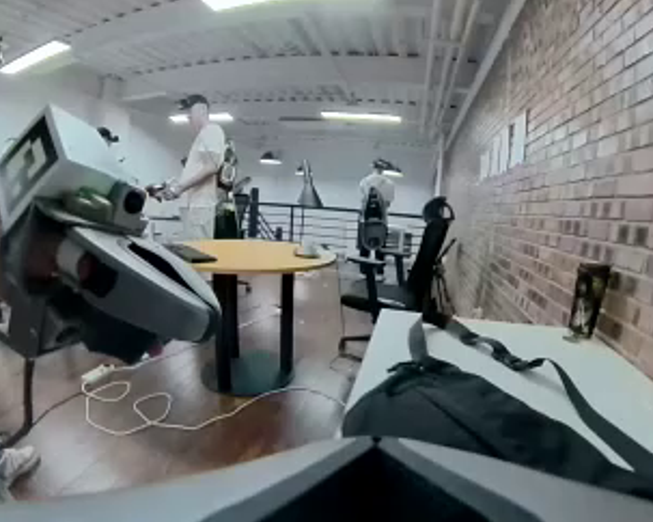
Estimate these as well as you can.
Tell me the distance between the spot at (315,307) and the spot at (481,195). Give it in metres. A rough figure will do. Estimated: 1.87 m.
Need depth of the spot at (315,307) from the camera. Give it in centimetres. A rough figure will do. Roughly 322 cm.
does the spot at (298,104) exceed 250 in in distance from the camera No
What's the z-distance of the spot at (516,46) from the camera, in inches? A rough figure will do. Its depth is about 64 in.
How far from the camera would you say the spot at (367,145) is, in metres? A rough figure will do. 4.93 m from the camera.
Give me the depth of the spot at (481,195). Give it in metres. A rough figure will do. Looks like 2.47 m.
